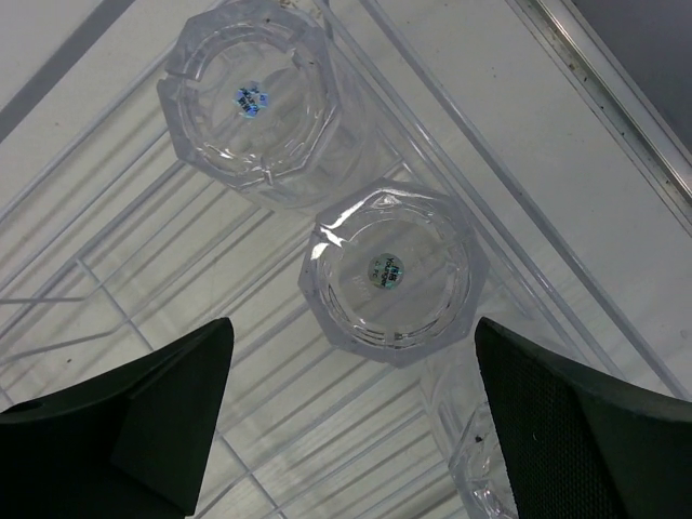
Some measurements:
### Would you say the point at 64,332 sits under 16 centimeters away from the camera?
(1) Yes (2) No
2

### Tell me the distance between the camera and the point at 21,275.
(1) 48.1 centimeters (2) 78.8 centimeters (3) 29.4 centimeters (4) 129.0 centimeters
3

### Which one is more distant from the lens: the point at 18,205 or the point at 448,176?
(1) the point at 448,176 (2) the point at 18,205
2

### From the point at 21,275, how far is the point at 483,279?
(1) 52.6 centimeters (2) 31.5 centimeters (3) 87.7 centimeters
2

### The point at 589,100 — depth?
(1) 42.0 centimeters (2) 13.2 centimeters (3) 7.4 centimeters (4) 23.6 centimeters
4

### how far apart the point at 64,332 and the point at 349,208
(1) 41.4 centimeters (2) 25.7 centimeters
2

### please estimate depth for the point at 483,279
(1) 22.3 centimeters (2) 14.5 centimeters (3) 9.4 centimeters
2

